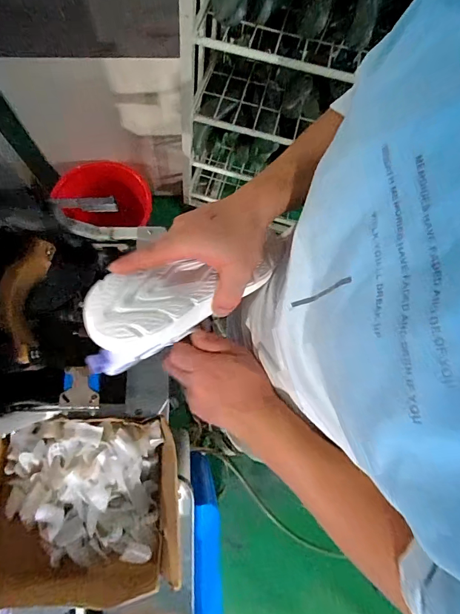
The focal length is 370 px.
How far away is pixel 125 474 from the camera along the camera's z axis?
684 mm

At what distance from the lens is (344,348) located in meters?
0.284

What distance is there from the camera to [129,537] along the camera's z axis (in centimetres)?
67.6

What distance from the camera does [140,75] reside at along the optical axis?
33.72 inches

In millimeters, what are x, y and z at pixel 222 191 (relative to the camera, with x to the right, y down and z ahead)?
(-46, -468, 1391)

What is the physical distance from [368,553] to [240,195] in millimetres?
356

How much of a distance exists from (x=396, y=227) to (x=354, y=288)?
0.170 ft

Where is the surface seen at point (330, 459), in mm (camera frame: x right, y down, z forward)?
(91, 142, 412)

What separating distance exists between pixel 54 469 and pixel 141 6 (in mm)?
948

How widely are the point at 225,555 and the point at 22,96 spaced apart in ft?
5.695

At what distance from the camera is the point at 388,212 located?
0.256 metres

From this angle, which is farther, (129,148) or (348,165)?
(129,148)

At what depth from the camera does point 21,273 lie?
0.544 metres

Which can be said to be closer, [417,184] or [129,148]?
[417,184]

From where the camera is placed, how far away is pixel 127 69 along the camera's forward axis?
2.732ft

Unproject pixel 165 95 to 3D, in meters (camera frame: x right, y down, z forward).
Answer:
(-0.189, -0.606, 0.951)

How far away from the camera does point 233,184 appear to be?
1.392m

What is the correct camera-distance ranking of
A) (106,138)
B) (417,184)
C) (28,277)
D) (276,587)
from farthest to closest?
(276,587)
(106,138)
(28,277)
(417,184)

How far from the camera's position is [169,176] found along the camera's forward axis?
1.358 metres

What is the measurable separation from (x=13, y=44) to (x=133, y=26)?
0.305 metres

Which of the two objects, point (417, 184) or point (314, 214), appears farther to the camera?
point (314, 214)

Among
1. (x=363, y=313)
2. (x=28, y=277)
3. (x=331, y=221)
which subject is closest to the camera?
(x=363, y=313)

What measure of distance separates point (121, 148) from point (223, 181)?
404 mm
